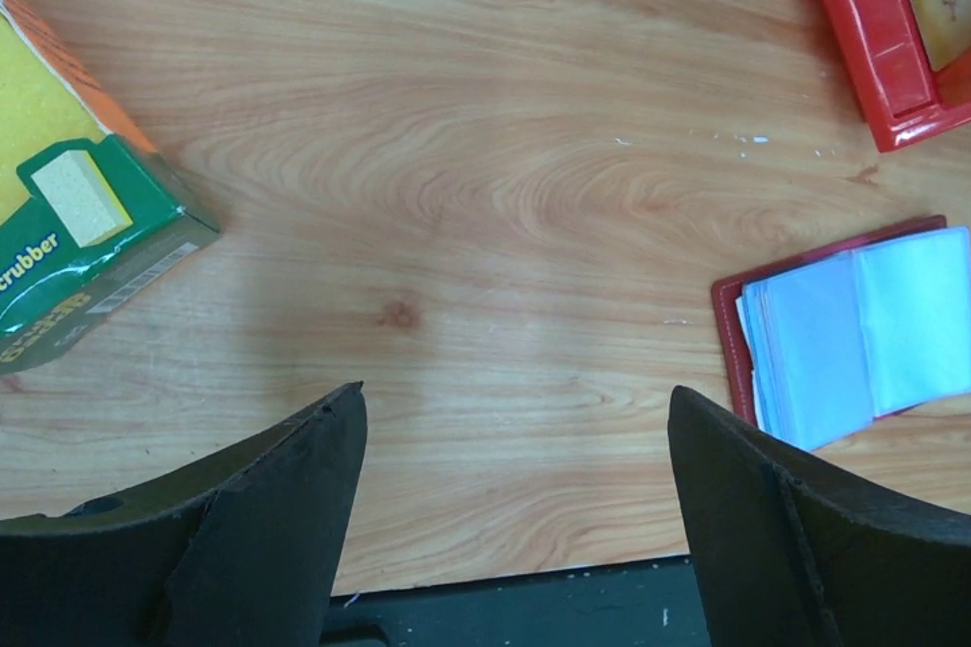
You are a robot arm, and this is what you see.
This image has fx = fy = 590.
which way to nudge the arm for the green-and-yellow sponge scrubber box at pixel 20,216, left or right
Left
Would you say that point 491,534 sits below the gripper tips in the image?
Yes
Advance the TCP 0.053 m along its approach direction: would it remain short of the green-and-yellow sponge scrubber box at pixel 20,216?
No
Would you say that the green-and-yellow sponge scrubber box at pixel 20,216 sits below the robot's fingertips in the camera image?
No
